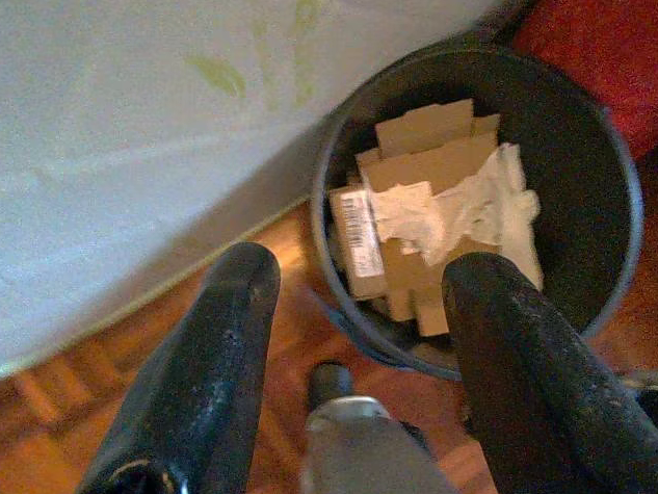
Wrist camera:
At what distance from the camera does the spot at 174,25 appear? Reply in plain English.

It's 142 millimetres away.

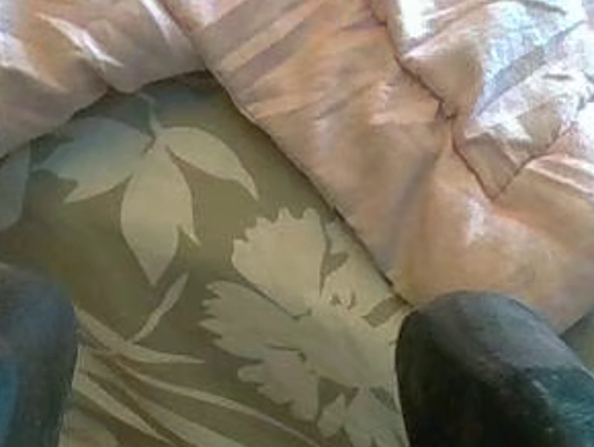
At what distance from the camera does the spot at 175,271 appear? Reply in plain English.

It's 310 millimetres away.

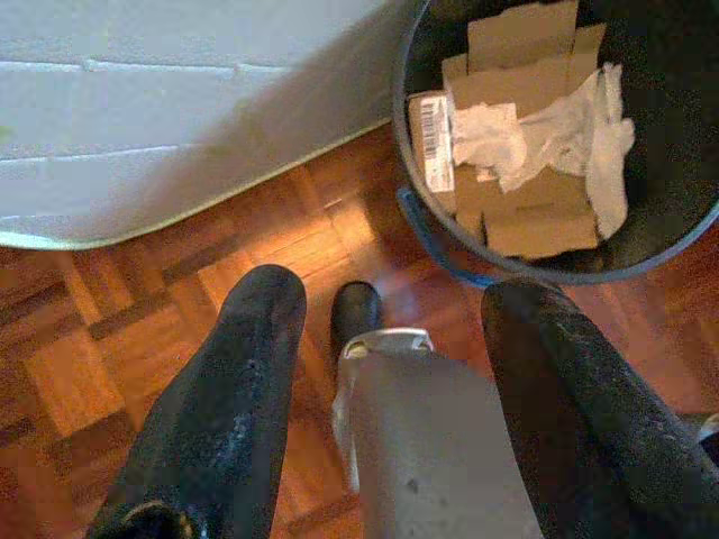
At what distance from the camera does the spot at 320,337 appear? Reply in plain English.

It's 626 millimetres away.

